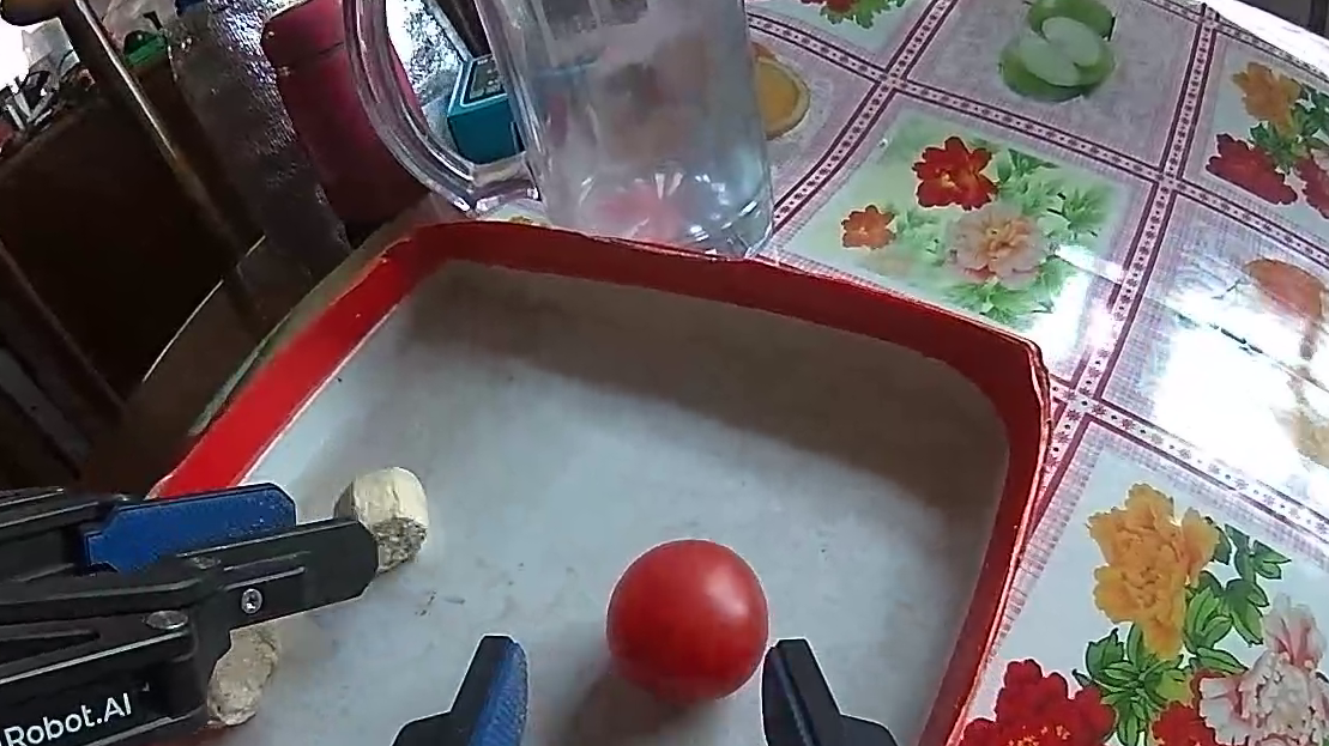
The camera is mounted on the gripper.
Input: need width of the red tomato located at (x=689, y=607)
A. 1.2 inches
B. 0.6 inches
C. 0.3 inches
D. 2.3 inches
Output: A. 1.2 inches
Input: How far is the red tomato located at (x=689, y=607) from the tray located at (x=583, y=402)?
A. 1.7 inches
B. 0.9 inches
C. 3.5 inches
D. 7.1 inches
Output: C. 3.5 inches
